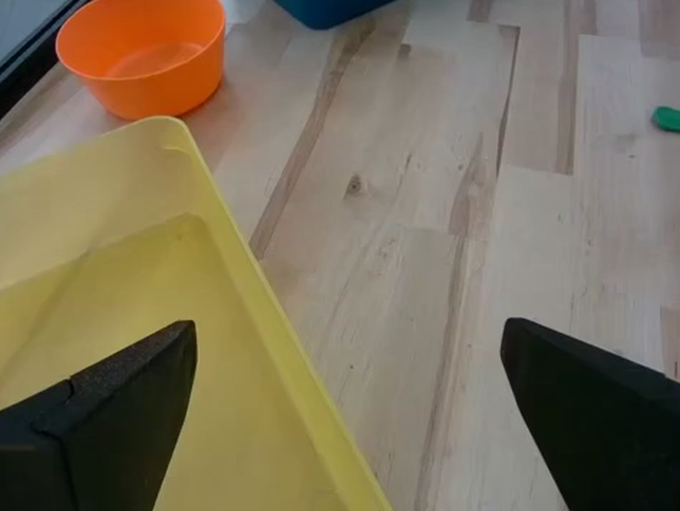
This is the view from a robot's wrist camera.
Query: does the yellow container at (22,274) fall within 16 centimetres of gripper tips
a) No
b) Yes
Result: a
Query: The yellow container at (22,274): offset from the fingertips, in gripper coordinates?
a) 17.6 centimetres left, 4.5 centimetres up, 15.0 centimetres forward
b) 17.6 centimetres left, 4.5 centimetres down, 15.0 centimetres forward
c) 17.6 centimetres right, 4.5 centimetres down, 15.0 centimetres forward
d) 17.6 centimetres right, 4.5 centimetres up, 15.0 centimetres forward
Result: b
